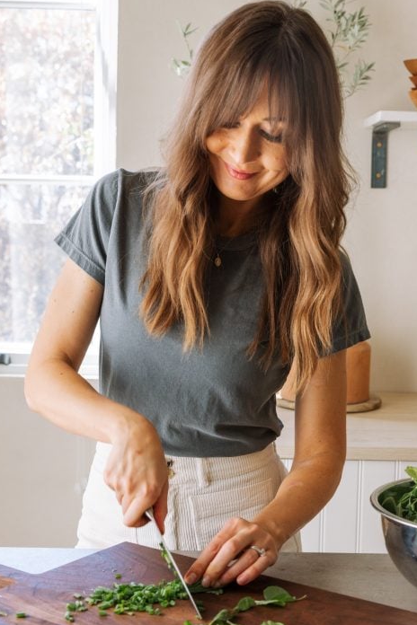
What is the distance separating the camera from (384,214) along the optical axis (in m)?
3.08

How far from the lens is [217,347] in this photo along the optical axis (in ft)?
5.26

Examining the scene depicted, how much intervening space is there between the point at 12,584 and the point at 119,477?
204 millimetres

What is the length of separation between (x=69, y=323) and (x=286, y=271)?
1.19ft

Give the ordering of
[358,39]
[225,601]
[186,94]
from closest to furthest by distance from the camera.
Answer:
[225,601], [186,94], [358,39]

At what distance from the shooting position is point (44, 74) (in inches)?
121

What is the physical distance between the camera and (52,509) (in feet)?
9.89

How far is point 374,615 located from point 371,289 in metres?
1.95

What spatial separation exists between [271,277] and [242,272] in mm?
50

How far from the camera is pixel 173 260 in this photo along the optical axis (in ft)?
5.17

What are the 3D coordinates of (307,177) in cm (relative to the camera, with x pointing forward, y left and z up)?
(152, -15, 20)

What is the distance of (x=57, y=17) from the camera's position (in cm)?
306

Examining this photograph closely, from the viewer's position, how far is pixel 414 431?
8.48ft

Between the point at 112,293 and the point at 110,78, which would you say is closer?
the point at 112,293

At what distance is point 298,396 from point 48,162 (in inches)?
65.7

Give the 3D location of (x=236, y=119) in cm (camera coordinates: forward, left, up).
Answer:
(146, -4, 28)

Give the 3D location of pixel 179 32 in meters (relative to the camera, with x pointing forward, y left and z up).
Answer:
(2.96, 0.09, 0.81)

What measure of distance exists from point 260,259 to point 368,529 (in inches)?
42.7

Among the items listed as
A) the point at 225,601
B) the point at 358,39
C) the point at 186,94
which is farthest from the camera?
the point at 358,39

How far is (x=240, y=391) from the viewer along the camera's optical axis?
1607mm

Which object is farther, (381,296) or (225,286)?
(381,296)

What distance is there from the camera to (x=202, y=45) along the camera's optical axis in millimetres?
1489
